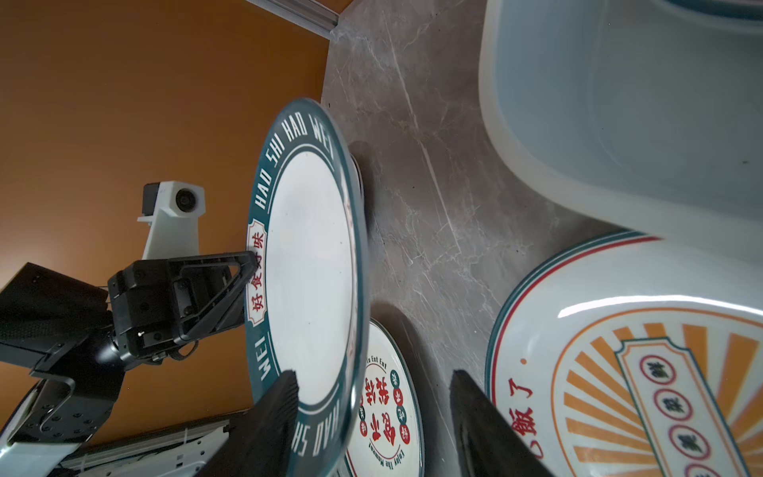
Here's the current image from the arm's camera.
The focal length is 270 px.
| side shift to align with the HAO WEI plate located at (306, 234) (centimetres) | left 3.9 |
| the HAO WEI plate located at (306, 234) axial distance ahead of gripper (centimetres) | 8.4 |
